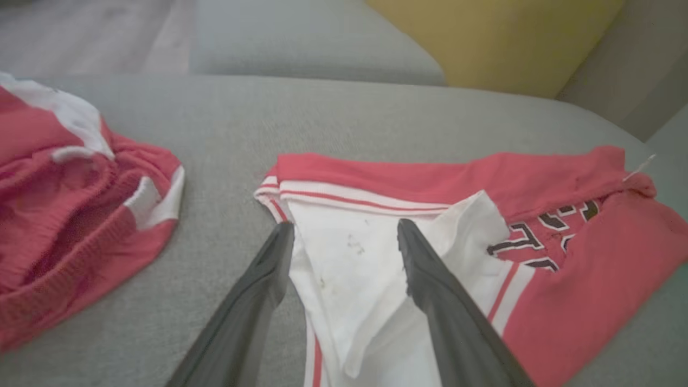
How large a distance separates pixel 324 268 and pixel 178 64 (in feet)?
4.28

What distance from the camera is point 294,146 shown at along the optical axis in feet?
0.76

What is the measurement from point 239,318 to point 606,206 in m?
0.33

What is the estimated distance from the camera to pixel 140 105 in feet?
0.78

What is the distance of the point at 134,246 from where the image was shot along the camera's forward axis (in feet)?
0.45

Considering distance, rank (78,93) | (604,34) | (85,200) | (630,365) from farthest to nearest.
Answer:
1. (604,34)
2. (78,93)
3. (630,365)
4. (85,200)

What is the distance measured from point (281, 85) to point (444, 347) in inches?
12.48

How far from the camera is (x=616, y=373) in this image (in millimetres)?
158

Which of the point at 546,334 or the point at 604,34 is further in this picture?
the point at 604,34

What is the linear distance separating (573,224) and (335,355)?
23.5cm

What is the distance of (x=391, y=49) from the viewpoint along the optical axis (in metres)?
0.60

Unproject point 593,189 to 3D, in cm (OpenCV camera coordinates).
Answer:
(24.0, -0.4, 24.6)

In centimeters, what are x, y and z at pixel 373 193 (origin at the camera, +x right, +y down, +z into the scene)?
(2.1, 0.0, 18.9)

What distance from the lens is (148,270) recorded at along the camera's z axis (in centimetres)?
13.8

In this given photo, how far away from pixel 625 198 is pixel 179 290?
395 mm

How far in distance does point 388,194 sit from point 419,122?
0.492ft

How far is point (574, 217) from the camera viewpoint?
0.23 meters

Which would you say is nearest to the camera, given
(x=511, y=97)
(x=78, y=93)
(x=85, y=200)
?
(x=85, y=200)

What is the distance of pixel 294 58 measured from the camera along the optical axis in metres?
0.49

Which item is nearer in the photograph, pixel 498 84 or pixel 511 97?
pixel 511 97

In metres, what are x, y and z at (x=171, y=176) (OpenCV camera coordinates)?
(-0.111, -0.011, 0.170)

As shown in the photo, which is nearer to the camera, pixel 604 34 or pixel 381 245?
pixel 381 245

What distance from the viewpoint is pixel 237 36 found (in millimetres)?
488
